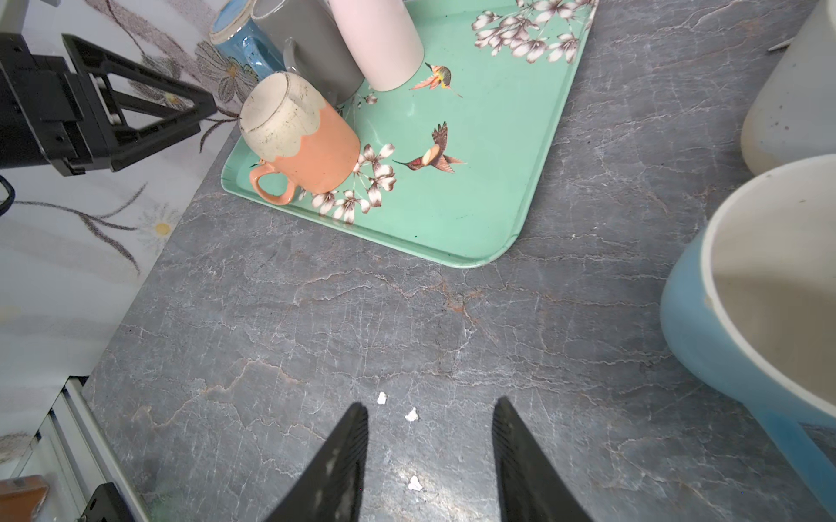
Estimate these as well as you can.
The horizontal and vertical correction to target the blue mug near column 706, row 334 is 0.10 meters right and 0.01 meters up.
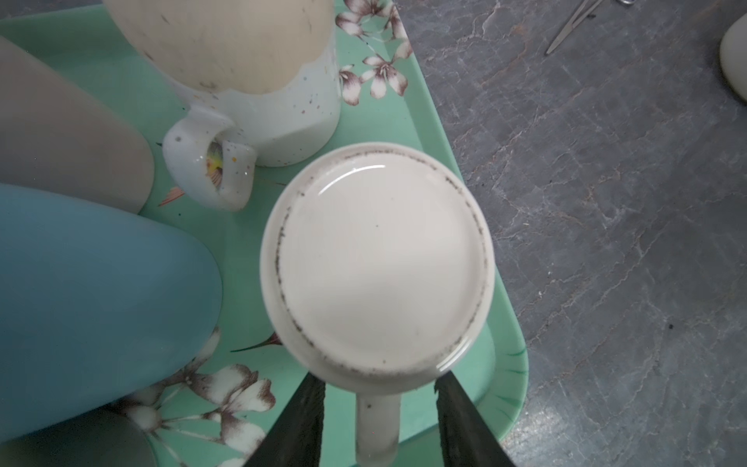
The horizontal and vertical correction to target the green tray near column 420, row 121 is 0.03 meters right and 0.07 meters up.
